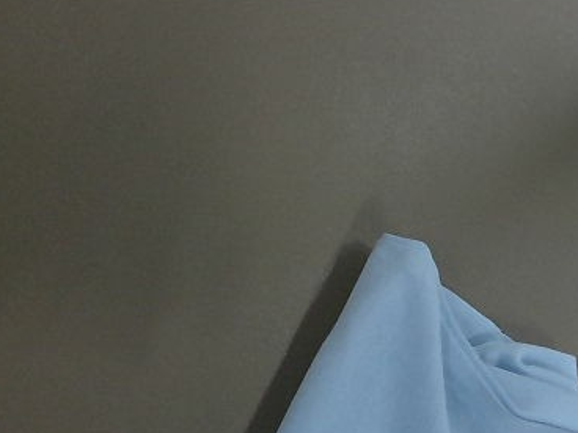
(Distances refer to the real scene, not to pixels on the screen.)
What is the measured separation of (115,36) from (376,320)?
17.1 cm

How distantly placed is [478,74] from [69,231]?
250mm

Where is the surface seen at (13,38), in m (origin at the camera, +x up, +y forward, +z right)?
(0.068, 0.288, -0.104)

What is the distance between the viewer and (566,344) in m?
0.415

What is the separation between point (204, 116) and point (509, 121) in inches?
7.74

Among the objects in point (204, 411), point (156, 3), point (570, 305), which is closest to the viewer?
point (204, 411)

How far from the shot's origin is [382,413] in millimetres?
337

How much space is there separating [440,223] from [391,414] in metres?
0.104

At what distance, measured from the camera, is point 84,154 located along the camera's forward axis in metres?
0.293

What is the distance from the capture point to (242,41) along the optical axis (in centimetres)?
33.9

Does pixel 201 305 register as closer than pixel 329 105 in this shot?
Yes

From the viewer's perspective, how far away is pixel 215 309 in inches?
12.18

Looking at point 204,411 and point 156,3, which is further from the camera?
point 156,3

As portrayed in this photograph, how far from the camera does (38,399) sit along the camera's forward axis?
270 millimetres

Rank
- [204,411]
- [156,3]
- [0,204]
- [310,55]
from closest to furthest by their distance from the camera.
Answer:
1. [0,204]
2. [204,411]
3. [156,3]
4. [310,55]

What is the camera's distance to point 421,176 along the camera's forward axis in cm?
38.1

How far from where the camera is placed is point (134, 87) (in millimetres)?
309

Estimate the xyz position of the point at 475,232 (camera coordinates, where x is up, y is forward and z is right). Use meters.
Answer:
(-0.009, 0.394, 0.102)

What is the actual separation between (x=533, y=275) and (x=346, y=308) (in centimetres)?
13.4

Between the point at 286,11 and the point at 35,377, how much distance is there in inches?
7.84

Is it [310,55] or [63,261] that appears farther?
[310,55]

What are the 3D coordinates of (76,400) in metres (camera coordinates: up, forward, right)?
(-0.067, 0.276, -0.077)

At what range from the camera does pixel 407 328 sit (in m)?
0.354
